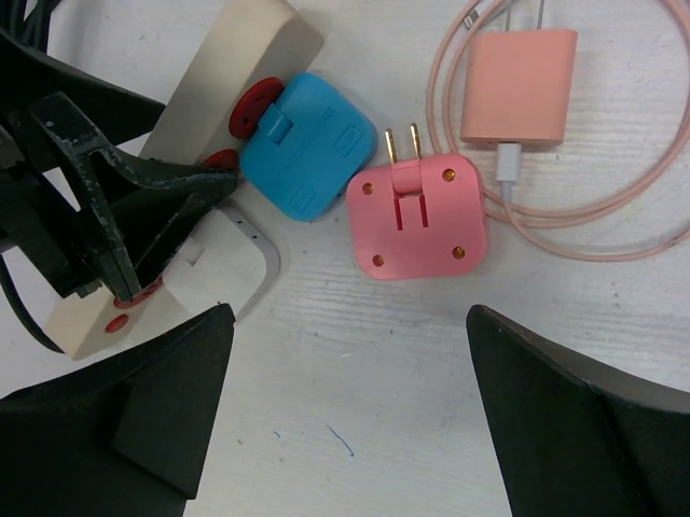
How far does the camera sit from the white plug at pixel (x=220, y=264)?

24.8 centimeters

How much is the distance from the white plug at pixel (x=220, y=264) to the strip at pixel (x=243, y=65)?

11.0 centimeters

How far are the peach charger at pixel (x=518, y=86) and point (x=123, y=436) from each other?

17.6 centimeters

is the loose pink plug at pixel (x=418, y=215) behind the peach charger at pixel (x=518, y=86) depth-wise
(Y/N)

Y

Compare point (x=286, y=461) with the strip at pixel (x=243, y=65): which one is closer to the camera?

the strip at pixel (x=243, y=65)

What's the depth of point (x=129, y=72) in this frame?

27.1 centimeters

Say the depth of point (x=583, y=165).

18.8 centimeters

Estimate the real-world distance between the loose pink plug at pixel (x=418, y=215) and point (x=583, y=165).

7.6 centimeters

